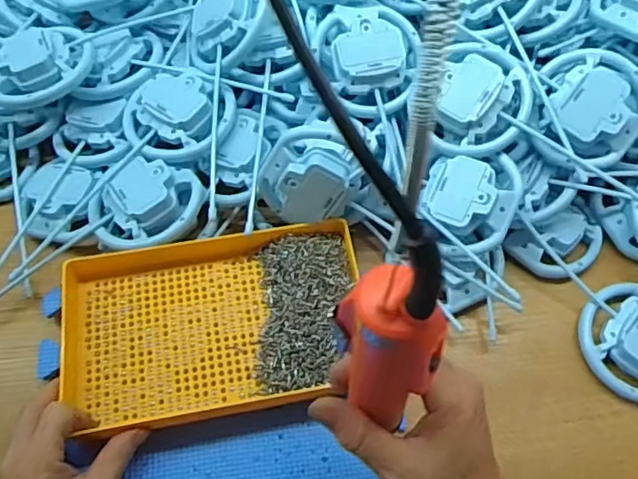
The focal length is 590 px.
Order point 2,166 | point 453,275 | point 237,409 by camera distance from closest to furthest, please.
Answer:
point 237,409 → point 453,275 → point 2,166

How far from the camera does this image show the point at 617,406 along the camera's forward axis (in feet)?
1.619

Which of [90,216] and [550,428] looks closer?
[550,428]

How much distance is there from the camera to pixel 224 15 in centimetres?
53.8

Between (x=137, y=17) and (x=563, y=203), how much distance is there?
45.5cm

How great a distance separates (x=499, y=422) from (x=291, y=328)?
18.7cm

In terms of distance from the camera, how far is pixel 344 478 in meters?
0.460

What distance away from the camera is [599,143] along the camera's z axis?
0.517m

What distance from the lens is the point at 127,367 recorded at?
48.6 cm

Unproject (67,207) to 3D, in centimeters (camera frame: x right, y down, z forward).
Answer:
(-22.9, -2.9, 54.4)

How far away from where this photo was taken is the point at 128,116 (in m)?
0.558

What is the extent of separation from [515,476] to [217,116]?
39.3 centimetres

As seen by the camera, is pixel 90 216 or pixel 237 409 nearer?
pixel 237 409

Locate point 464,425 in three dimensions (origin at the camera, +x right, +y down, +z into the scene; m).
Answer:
(0.075, 0.096, 0.308)

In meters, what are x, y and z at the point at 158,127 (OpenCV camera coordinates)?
(-0.145, -0.101, 0.538)

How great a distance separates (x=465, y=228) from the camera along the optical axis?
50.0 cm

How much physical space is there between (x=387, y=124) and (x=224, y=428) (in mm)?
293

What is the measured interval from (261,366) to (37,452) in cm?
17.0

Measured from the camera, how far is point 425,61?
0.542 meters

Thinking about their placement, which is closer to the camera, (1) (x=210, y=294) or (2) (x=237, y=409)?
(2) (x=237, y=409)

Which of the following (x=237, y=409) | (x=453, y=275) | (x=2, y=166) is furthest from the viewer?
(x=2, y=166)

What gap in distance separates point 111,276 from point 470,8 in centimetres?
40.0

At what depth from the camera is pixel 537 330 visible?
52.6 centimetres
